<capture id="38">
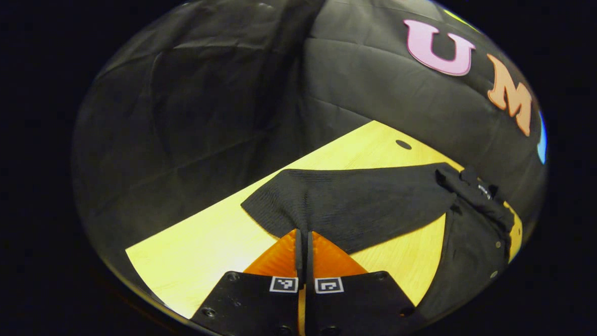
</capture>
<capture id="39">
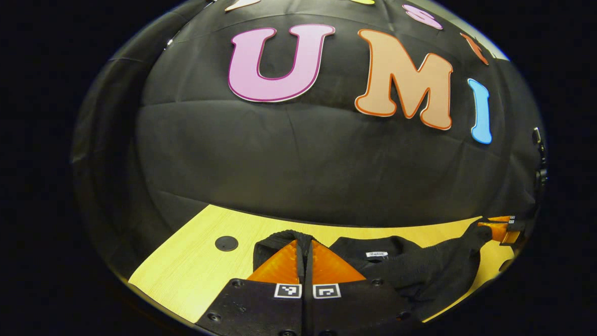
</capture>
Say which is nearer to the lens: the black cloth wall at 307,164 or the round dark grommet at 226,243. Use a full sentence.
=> Of the black cloth wall at 307,164 and the round dark grommet at 226,243, the shallower in depth is the round dark grommet.
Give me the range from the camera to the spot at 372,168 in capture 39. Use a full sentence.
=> The distance from the camera to the spot at 372,168 in capture 39 is 14.2 in.
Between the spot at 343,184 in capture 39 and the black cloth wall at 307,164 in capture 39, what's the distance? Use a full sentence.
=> The real-world distance between the spot at 343,184 in capture 39 and the black cloth wall at 307,164 in capture 39 is approximately 4.1 in.
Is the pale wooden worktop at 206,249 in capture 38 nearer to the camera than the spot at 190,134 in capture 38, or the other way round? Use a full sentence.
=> From the camera's viewpoint, the closer of the spot at 190,134 in capture 38 and the pale wooden worktop at 206,249 in capture 38 is the pale wooden worktop at 206,249 in capture 38.
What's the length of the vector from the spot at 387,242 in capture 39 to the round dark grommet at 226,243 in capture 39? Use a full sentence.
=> A string stretched from the spot at 387,242 in capture 39 to the round dark grommet at 226,243 in capture 39 would measure 13.5 in.
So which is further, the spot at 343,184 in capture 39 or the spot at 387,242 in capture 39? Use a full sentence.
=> Given the spot at 343,184 in capture 39 and the spot at 387,242 in capture 39, the farther one from the lens is the spot at 343,184 in capture 39.
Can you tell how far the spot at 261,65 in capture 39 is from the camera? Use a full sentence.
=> The camera is separated from the spot at 261,65 in capture 39 by 12.6 in.
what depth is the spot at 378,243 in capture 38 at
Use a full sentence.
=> Looking through the camera, the spot at 378,243 in capture 38 is about 5.2 in away.
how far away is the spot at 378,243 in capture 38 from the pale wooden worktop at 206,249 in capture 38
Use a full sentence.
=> A string stretched from the pale wooden worktop at 206,249 in capture 38 to the spot at 378,243 in capture 38 would measure 6.5 in.
